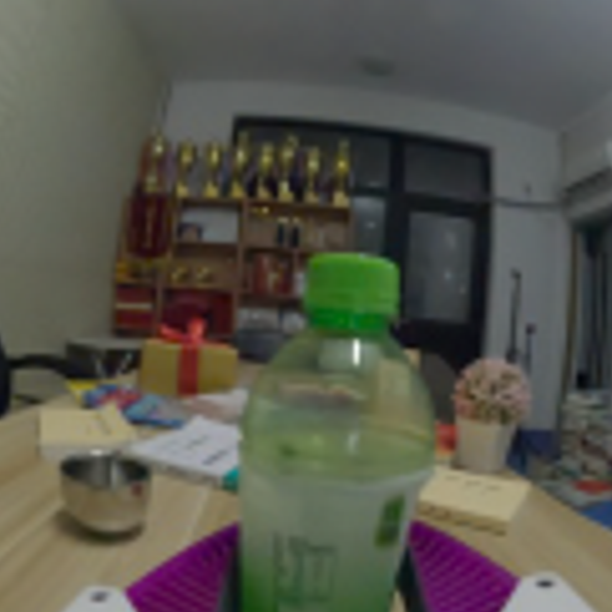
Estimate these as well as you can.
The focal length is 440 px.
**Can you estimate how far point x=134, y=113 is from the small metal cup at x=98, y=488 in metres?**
3.44

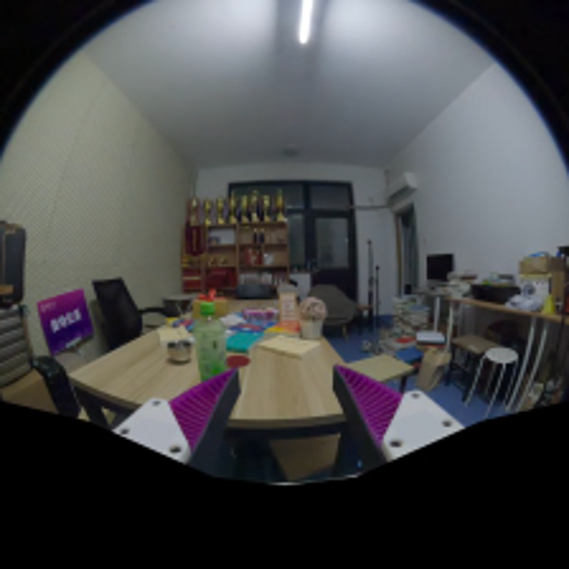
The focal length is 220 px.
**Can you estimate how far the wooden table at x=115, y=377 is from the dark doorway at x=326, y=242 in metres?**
3.78

